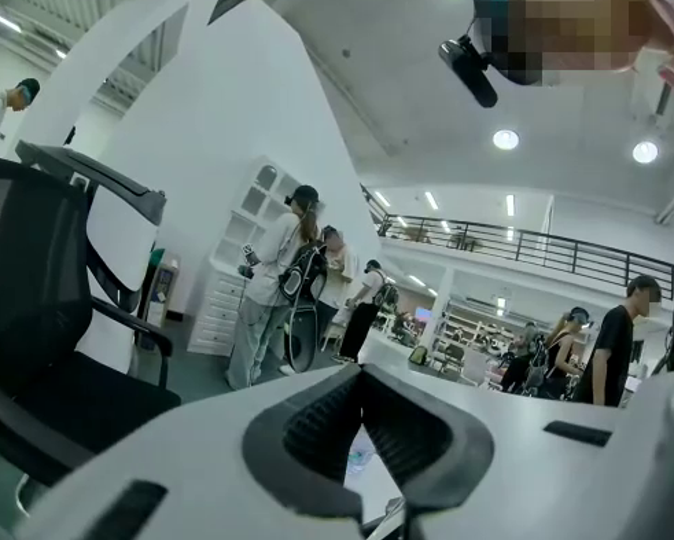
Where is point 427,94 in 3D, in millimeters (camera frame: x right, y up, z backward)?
(2086, 4250, -3759)

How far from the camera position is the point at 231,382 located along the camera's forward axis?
1388 millimetres

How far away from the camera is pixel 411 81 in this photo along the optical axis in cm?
366.6

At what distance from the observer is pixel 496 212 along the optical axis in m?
5.516

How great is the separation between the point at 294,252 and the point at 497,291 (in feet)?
18.293

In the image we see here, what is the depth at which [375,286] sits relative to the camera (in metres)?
2.870

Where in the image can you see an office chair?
(30, 313)

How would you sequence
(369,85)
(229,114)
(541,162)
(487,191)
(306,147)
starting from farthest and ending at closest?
(487,191) > (369,85) > (541,162) > (306,147) > (229,114)

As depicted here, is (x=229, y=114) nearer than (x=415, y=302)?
Yes

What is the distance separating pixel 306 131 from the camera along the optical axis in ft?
7.307

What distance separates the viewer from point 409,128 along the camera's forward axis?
4974 mm

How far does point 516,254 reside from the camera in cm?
360.3

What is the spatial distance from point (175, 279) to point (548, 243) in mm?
6369

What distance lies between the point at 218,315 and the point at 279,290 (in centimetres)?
66.4

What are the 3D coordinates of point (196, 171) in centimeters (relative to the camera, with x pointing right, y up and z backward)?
(-130.5, 89.3, -163.0)

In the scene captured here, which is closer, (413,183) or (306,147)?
(306,147)

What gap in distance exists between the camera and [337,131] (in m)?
2.513

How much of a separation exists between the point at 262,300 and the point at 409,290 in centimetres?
557.8
